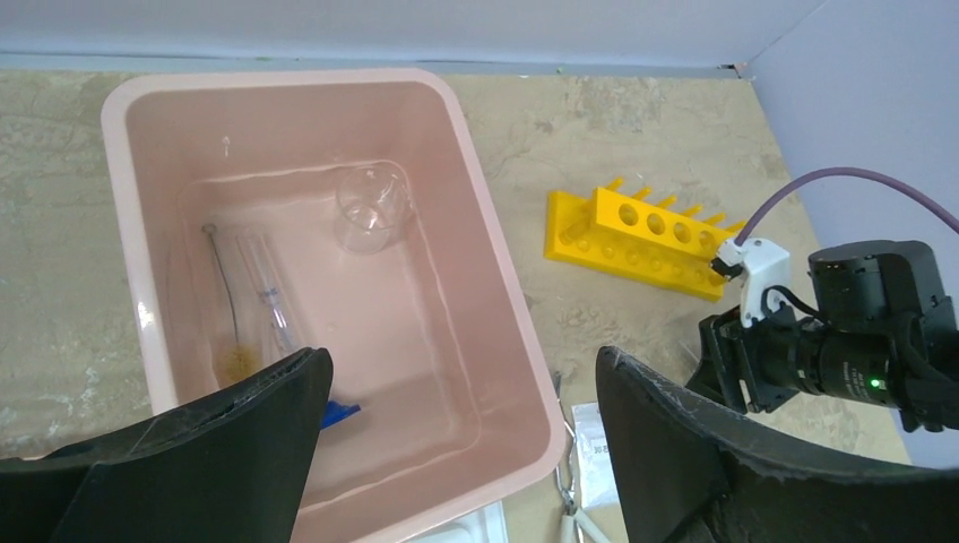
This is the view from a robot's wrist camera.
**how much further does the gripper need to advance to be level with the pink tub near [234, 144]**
8.6 inches from the fingertips.

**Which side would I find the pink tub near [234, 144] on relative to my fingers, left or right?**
Left, no doubt.

